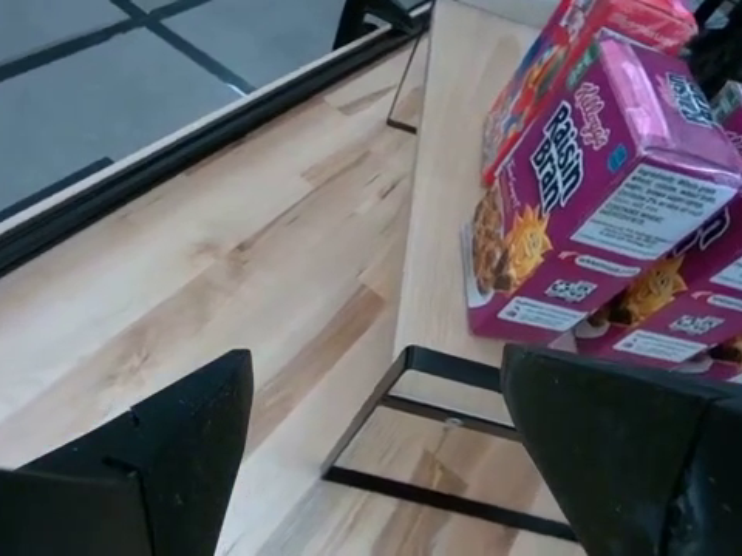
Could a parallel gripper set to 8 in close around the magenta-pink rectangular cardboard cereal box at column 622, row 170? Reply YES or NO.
YES
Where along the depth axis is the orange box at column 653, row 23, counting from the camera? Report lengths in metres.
around 0.207 m
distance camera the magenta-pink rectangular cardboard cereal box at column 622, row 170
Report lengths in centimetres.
around 16.3 cm
